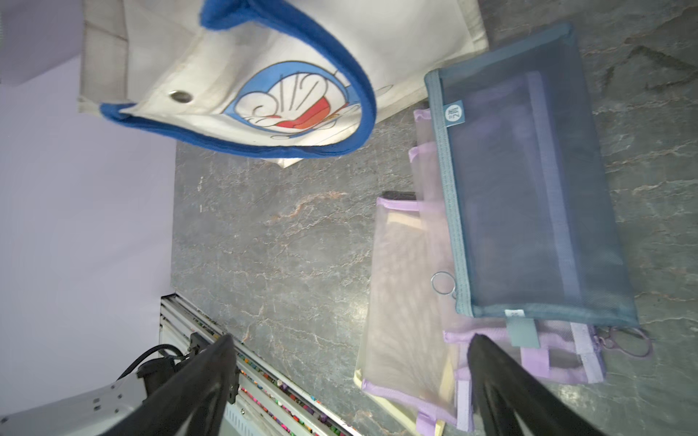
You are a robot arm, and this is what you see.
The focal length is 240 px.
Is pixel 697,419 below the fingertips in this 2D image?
yes
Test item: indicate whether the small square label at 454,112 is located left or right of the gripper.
right
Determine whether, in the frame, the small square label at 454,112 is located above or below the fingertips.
above
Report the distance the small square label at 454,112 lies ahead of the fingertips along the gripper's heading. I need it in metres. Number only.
0.195
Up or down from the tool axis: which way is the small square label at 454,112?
up
